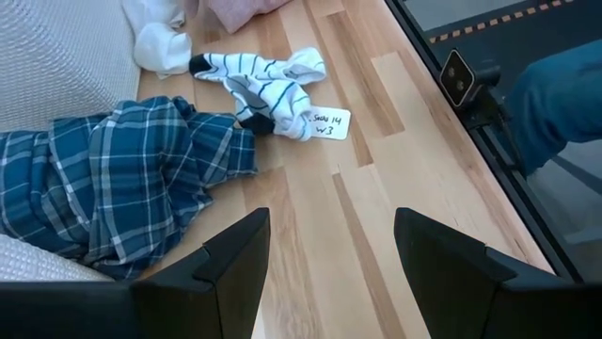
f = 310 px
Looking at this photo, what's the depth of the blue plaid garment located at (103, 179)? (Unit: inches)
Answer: 8.7
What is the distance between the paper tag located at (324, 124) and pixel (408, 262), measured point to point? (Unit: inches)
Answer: 9.9
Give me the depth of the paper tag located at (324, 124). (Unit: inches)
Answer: 13.1
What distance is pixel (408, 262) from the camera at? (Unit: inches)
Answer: 3.7
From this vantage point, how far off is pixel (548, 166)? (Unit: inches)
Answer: 40.6
